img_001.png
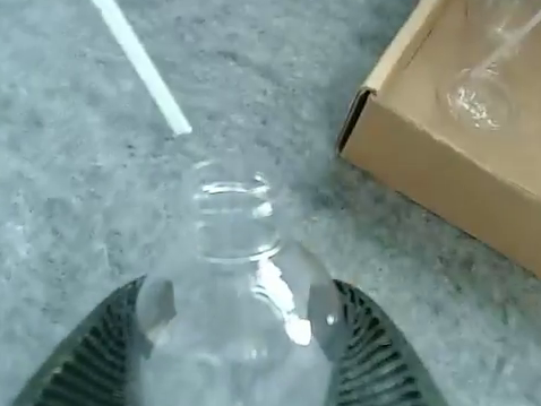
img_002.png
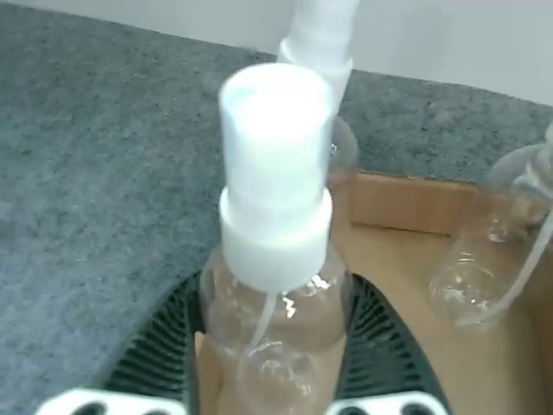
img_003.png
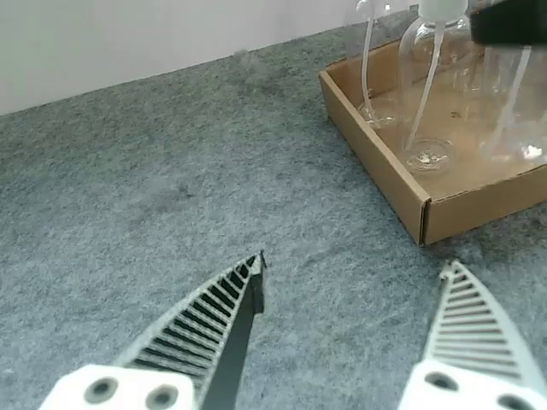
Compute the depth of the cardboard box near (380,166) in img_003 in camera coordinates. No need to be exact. 24 cm
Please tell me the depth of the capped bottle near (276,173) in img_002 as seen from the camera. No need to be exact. 7 cm
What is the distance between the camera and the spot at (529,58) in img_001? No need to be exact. 25 cm
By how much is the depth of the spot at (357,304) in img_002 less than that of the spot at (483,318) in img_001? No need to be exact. 8 cm
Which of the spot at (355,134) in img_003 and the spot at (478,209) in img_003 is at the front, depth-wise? the spot at (478,209) in img_003
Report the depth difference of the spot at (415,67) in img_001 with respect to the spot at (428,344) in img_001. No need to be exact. 6 cm
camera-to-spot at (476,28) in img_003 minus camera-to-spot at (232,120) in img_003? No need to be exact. -18 cm
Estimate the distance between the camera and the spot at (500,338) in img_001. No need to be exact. 18 cm
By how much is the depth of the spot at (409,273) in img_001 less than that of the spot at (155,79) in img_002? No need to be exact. 12 cm
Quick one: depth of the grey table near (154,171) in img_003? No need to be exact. 33 cm
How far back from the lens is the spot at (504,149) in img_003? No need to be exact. 26 cm
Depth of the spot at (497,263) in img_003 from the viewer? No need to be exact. 21 cm
